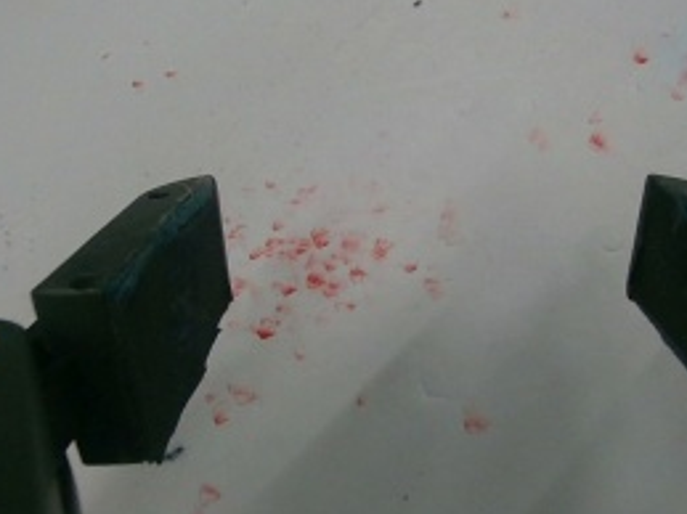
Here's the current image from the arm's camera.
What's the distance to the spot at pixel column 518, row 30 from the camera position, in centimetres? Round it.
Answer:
About 16 centimetres
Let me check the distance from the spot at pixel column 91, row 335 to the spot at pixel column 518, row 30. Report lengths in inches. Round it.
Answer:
About 6 inches
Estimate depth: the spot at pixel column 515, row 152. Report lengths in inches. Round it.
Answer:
About 6 inches
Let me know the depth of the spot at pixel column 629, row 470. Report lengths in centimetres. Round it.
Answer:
About 10 centimetres
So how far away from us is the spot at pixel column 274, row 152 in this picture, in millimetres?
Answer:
About 165 millimetres
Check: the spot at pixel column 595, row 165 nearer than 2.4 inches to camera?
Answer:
No
